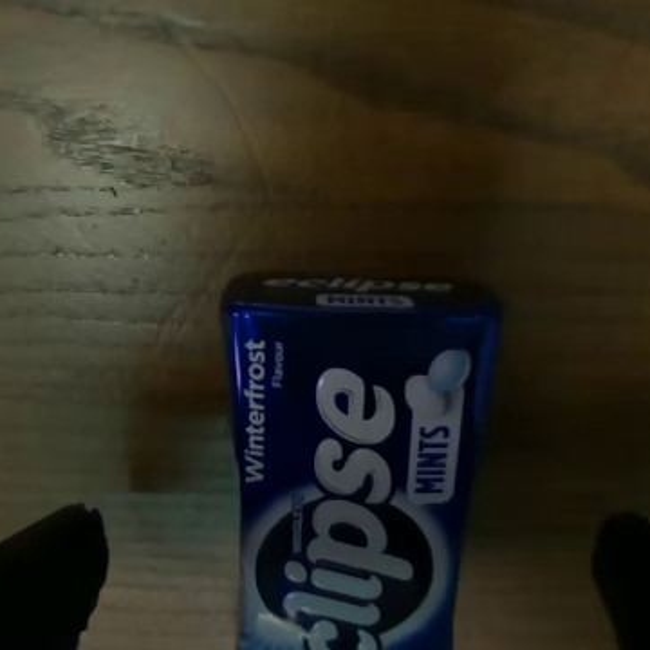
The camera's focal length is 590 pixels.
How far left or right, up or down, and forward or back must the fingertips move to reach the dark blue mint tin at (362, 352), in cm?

0.1 cm right, 3.2 cm up, 0.2 cm back

